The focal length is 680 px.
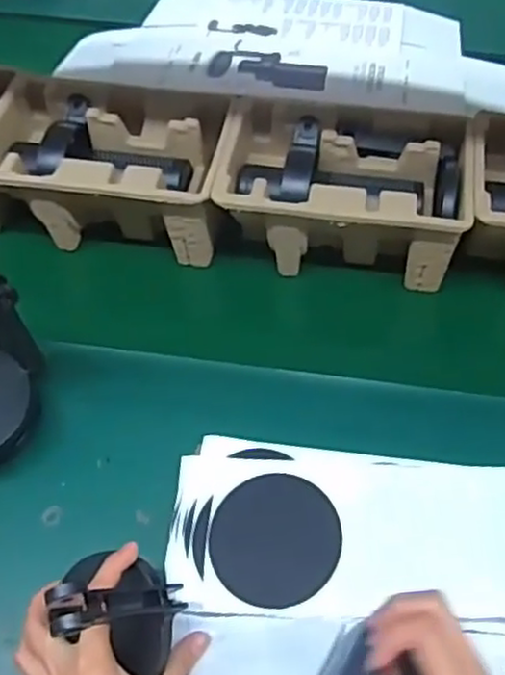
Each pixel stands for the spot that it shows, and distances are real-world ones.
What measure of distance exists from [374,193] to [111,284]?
0.311 m

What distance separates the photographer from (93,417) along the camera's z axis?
58.0cm

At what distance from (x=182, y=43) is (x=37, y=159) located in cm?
21.9

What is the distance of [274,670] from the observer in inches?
17.62

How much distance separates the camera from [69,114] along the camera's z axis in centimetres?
68.0

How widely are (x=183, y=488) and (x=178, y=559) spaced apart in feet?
0.178

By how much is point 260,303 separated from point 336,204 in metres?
0.162

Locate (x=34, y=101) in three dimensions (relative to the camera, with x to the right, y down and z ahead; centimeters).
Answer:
(-21.5, -23.6, 69.7)

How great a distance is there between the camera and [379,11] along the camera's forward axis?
800mm

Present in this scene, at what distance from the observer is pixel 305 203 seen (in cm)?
58.1

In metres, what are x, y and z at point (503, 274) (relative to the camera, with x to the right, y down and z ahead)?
(0.242, -0.060, 0.633)

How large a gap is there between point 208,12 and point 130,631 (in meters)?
0.674

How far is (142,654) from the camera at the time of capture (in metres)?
0.437

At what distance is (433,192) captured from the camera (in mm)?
608

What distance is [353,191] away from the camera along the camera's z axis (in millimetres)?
584

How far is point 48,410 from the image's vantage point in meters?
0.590

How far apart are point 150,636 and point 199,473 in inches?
4.98

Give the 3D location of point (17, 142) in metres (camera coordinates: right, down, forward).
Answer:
(-0.225, -0.191, 0.679)
